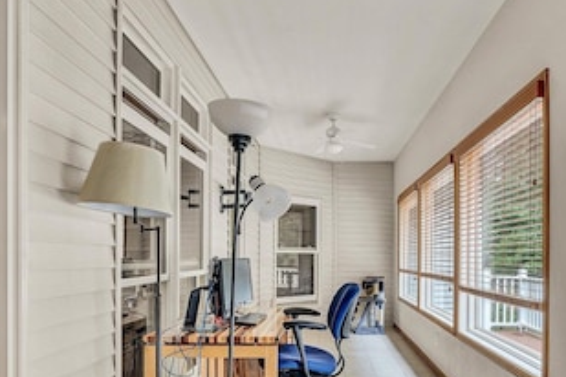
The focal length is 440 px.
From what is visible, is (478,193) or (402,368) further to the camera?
(402,368)

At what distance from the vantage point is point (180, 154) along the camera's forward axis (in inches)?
138

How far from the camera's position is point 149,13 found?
2993 mm

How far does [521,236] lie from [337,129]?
133 inches

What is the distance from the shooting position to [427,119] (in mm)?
5078

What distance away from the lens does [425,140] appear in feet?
17.0

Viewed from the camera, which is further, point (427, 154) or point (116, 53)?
point (427, 154)

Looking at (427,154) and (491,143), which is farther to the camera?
(427,154)

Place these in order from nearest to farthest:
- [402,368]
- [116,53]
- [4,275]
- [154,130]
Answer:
1. [4,275]
2. [116,53]
3. [154,130]
4. [402,368]

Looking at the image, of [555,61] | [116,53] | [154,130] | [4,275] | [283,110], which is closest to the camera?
[4,275]

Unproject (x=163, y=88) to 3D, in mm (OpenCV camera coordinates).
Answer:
(-750, -638, 3292)

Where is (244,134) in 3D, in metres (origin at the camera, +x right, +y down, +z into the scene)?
(-0.15, -0.24, 2.21)

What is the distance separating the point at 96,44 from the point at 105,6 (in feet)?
0.79

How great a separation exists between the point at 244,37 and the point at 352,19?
87 centimetres

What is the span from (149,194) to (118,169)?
0.47 ft

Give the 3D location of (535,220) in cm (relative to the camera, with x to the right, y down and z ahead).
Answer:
(145, 18, 230)

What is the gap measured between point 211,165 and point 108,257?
226cm

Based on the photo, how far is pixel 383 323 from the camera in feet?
22.9

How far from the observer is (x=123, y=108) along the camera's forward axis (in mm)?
2562

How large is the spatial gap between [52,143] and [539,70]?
7.60 ft

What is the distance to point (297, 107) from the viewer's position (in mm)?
5083

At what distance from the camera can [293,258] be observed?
7.06 meters

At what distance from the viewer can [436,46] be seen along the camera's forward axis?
3.49 m
